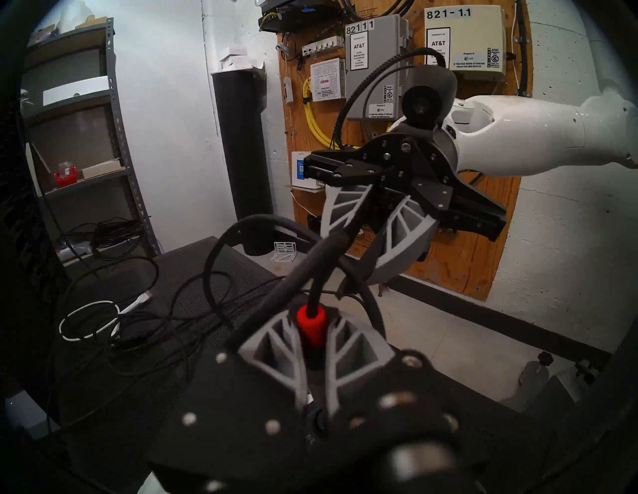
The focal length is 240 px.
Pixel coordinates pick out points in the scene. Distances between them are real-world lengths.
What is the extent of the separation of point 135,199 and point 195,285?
113.6 cm

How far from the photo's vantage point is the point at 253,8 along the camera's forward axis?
1.20 meters

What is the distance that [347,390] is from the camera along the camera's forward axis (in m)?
0.07

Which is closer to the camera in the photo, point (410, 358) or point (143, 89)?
point (410, 358)

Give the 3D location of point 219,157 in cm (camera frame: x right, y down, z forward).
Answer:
(-69.6, -61.7, 165.2)

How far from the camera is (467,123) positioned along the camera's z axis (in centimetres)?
27.1

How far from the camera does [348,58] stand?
2.800 feet

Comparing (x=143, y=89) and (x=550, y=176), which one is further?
(x=143, y=89)

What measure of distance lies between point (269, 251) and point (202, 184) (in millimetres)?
672

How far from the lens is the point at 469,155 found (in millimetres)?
263

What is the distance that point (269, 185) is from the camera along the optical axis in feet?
5.64

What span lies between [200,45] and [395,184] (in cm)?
184.9

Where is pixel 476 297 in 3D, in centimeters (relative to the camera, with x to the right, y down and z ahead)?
(71.8, 23.5, 103.2)

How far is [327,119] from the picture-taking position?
118.0cm

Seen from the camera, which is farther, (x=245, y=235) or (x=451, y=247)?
(x=245, y=235)

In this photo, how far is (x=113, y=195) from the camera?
4.048 ft

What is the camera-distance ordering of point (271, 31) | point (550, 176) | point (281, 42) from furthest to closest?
point (281, 42), point (271, 31), point (550, 176)

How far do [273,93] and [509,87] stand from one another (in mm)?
1224

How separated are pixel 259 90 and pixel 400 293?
1.49 m

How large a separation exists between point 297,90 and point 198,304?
1271 millimetres

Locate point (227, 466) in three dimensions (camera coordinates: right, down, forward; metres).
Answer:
(-0.019, 0.047, 0.043)

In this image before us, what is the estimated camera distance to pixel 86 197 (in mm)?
1124

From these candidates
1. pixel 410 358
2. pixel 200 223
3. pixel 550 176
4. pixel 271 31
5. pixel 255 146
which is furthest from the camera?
pixel 200 223
